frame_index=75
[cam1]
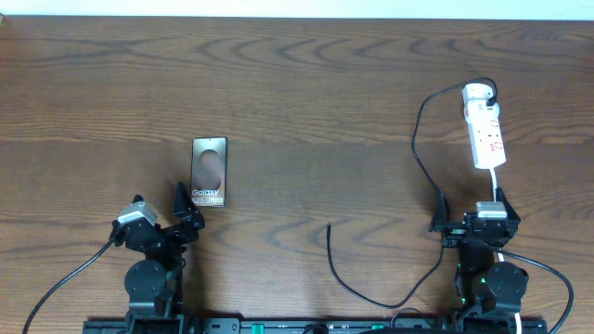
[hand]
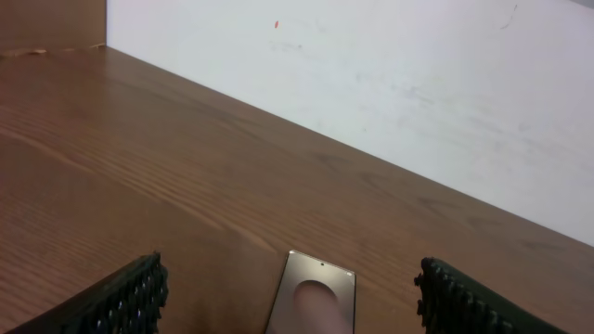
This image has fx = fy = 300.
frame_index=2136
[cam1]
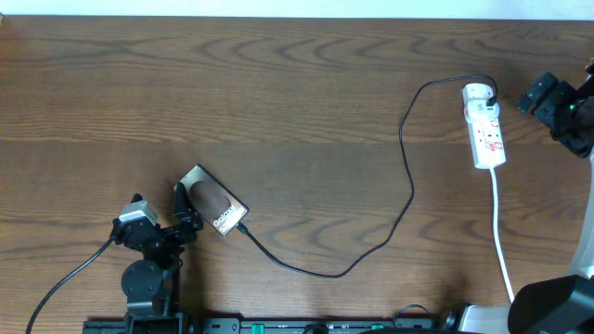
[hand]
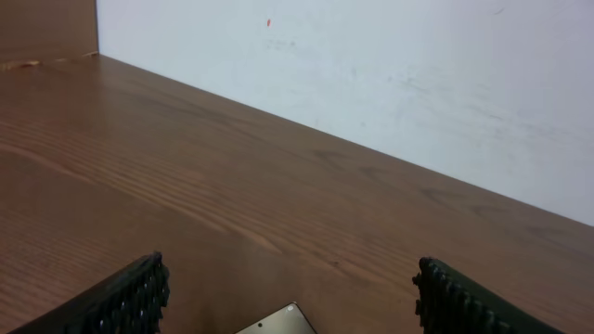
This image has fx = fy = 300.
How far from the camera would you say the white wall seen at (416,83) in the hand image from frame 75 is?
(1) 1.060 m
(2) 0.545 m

(2)

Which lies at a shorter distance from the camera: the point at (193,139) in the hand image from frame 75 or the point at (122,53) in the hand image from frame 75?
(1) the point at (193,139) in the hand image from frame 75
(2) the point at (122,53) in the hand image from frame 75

(1)

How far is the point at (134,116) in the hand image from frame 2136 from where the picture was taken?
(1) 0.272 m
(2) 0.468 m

(2)

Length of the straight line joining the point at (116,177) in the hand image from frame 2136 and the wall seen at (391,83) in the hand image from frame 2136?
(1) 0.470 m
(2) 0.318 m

(1)

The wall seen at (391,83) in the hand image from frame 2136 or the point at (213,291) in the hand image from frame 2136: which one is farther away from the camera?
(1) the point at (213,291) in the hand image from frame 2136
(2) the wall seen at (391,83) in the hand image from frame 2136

(2)

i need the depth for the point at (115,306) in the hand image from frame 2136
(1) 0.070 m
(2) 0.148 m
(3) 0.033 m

(1)

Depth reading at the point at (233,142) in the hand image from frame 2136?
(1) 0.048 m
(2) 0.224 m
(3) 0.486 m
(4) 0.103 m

(3)

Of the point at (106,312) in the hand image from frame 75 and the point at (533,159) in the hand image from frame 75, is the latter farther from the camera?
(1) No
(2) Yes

(2)

